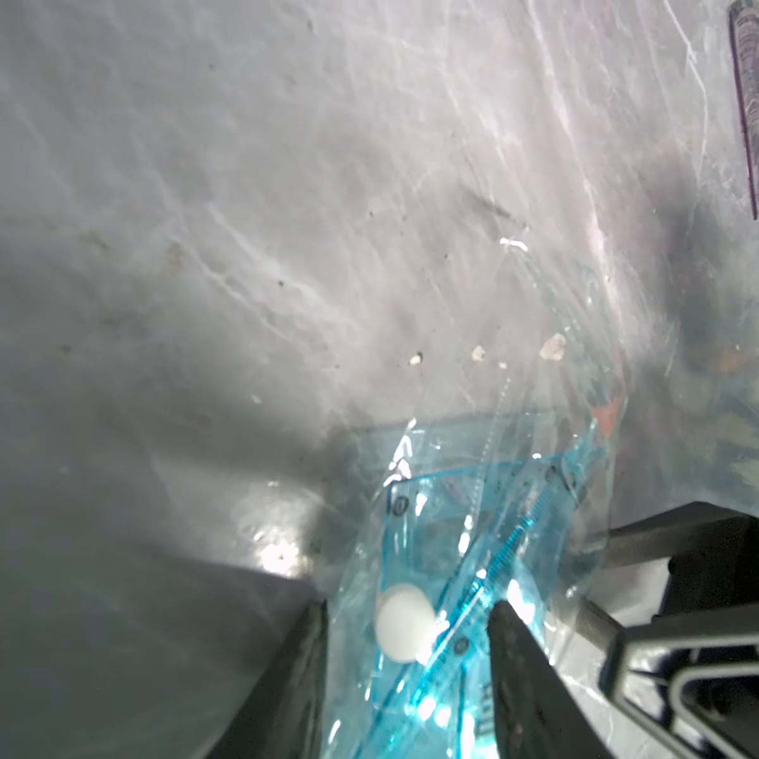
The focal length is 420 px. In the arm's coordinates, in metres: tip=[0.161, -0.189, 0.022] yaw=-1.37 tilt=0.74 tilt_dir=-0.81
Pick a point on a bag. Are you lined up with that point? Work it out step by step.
Bag: at (439, 558)
Spot straight below the gripper: (393, 602)
Offset right in the image ≈ 0.016 m
Offset up in the image ≈ 0.005 m
Image right, in the arm's axes = (cos(yaw), sin(yaw)) = (cos(-1.37), sin(-1.37)) = (0.199, -0.980)
Image up, in the arm's axes = (-sin(yaw), cos(yaw)) = (0.980, 0.199)
Move = offset right × image right + offset up × image up = 0.016 × (0.199, -0.980) + 0.005 × (0.980, 0.199) = (0.008, -0.015) m
Goal = tip + move = (0.161, -0.189) + (0.008, -0.015) = (0.169, -0.204) m
Distance to move = √(0.008² + (-0.015)²) = 0.017 m
Lined up (within 0.02 m)? 0.017 < 0.02, so yes
